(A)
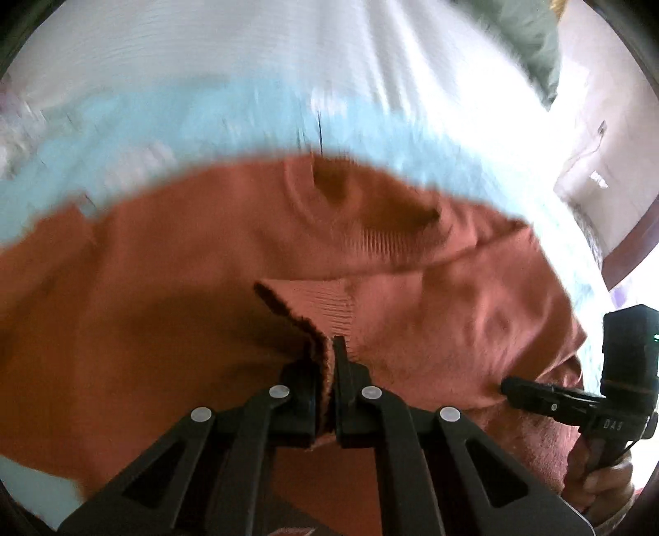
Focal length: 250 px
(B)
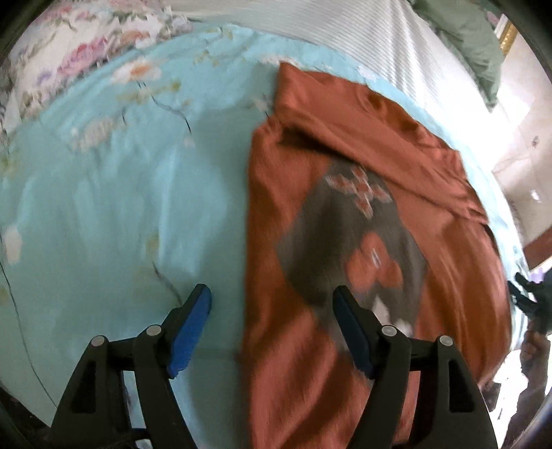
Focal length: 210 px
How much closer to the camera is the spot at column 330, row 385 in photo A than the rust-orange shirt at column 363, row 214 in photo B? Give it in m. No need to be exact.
0.09 m.
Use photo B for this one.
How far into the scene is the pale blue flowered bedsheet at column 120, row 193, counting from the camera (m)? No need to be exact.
0.13 m.
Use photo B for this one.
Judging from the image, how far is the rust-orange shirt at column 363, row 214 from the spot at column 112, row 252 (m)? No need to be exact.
0.20 m.
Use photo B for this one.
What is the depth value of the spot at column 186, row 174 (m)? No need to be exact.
0.15 m.
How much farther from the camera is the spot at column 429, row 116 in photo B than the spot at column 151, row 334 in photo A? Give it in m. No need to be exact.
0.30 m.
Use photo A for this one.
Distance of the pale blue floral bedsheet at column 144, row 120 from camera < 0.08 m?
No.
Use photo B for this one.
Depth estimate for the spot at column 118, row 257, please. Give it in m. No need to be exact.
0.11 m.
